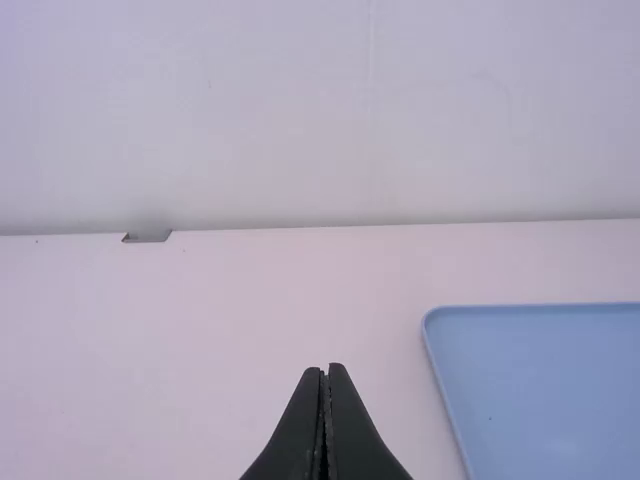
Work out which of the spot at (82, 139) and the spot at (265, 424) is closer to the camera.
spot at (265, 424)
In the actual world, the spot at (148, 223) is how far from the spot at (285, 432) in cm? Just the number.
60.1
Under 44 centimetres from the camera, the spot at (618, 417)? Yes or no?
yes
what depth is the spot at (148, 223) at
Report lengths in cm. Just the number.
60.2
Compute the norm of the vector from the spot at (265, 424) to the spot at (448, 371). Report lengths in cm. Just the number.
16.1
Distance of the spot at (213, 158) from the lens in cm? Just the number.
55.5
